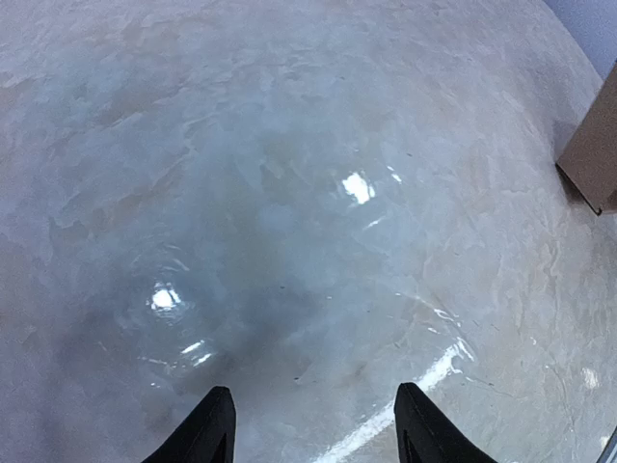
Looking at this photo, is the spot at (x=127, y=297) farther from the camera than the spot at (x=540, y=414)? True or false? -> False.
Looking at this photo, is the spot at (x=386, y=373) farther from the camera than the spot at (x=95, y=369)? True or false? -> True.
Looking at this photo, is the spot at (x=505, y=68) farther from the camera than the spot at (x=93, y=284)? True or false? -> True.
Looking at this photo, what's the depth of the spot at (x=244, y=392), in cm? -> 13.9
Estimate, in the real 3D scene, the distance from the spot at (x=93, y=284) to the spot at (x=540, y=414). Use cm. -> 28.4
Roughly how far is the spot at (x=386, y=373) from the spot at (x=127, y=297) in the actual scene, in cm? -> 12.8
